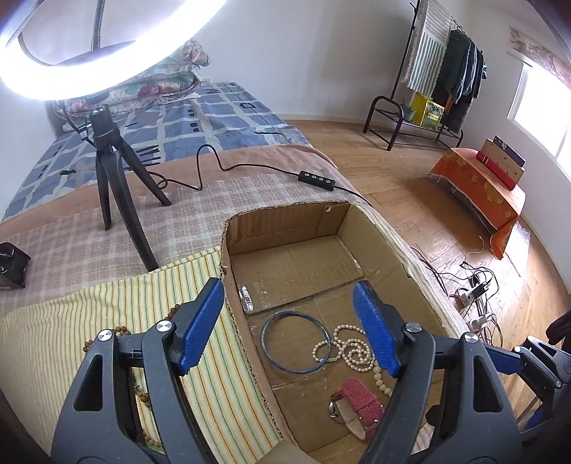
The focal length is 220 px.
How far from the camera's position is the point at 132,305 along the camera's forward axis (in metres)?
0.192

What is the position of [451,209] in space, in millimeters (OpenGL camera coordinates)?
(1038, 94, -1091)

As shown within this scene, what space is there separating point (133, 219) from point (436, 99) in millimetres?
2507

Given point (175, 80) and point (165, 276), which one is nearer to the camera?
point (165, 276)

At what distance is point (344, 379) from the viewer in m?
0.172

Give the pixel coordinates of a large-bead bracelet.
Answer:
[380,380]

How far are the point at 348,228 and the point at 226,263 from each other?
167 millimetres

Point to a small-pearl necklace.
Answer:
(352, 353)

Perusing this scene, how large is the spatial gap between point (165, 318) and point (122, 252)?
126 mm

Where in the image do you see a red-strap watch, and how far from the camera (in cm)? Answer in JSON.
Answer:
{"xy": [357, 399], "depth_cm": 12.0}

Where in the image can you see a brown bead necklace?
(118, 332)

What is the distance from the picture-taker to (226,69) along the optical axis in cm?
114.5

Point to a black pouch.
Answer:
(11,264)

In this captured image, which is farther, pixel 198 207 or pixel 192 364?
pixel 198 207

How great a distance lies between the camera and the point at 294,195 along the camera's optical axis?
374 mm

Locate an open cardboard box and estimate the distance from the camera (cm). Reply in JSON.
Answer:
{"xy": [281, 221], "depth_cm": 25.7}

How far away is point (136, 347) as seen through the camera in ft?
0.197

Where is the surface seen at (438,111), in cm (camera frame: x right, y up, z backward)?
(143.6, 106.9, -149.3)

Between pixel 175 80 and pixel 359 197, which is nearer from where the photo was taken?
pixel 359 197

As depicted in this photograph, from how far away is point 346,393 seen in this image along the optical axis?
0.128 metres

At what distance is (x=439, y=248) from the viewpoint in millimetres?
828

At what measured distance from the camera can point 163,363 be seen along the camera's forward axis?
52mm

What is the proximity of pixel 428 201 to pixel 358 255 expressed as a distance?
1.116 m
